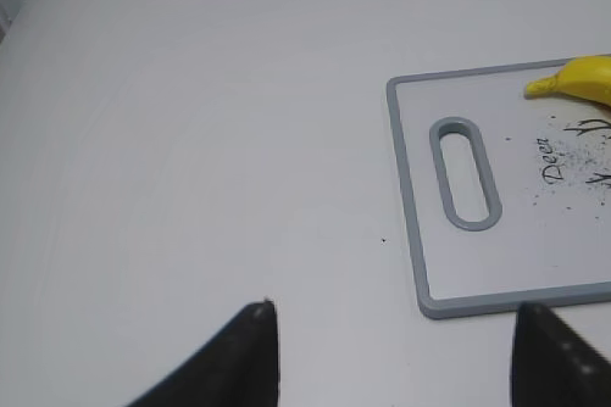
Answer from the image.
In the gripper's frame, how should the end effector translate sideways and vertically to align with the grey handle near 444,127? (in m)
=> Right by 0.044 metres and down by 0.049 metres.
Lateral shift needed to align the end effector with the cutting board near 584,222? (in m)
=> Right by 0.134 metres.
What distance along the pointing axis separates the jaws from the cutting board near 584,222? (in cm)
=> About 27.8 centimetres.
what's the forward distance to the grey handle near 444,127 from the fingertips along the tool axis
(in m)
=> About 0.366 metres.
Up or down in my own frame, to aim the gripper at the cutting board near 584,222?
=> Down.
